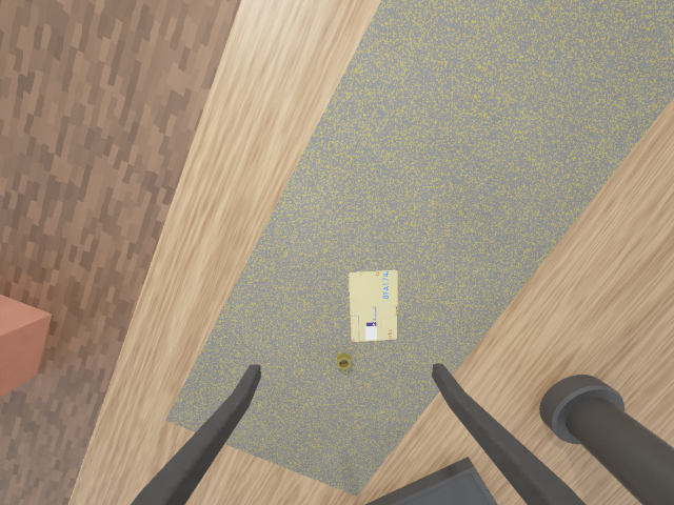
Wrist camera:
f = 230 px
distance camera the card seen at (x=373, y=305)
265 mm
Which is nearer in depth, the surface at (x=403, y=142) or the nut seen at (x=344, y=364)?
the surface at (x=403, y=142)
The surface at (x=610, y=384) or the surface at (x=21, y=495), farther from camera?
the surface at (x=21, y=495)
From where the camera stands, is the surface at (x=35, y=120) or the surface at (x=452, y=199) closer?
the surface at (x=452, y=199)
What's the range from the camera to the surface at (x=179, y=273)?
252 mm
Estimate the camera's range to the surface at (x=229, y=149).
225 mm
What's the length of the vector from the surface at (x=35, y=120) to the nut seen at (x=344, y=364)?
1447 mm
